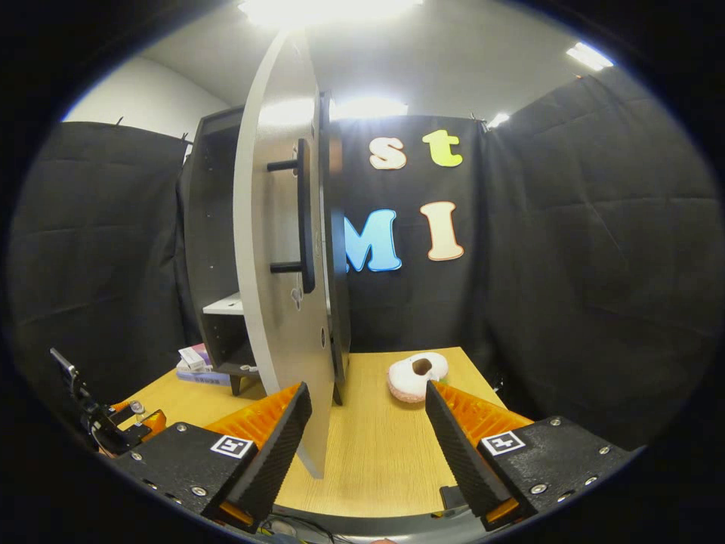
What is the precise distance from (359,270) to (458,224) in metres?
0.50

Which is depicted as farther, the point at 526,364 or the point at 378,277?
the point at 378,277

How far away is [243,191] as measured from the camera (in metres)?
0.14

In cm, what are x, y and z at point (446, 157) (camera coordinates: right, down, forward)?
(41.1, -64.2, 102.0)

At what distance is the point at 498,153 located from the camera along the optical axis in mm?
875

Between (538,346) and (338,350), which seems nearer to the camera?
(338,350)

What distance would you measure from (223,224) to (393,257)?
686 mm

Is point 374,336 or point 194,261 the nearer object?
point 194,261

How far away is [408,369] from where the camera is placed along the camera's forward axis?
0.59 metres

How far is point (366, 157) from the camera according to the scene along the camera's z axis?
1.05 m

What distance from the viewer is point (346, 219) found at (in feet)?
3.43

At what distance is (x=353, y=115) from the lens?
105.2 centimetres

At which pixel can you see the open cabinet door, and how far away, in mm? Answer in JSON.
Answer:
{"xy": [273, 302], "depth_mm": 188}

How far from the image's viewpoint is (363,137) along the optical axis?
3.443 feet

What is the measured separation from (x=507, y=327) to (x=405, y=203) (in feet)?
2.46

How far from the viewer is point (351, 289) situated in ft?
3.42

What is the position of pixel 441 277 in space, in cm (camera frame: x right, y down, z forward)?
(34.3, 2.7, 101.3)

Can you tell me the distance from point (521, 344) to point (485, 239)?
0.54m
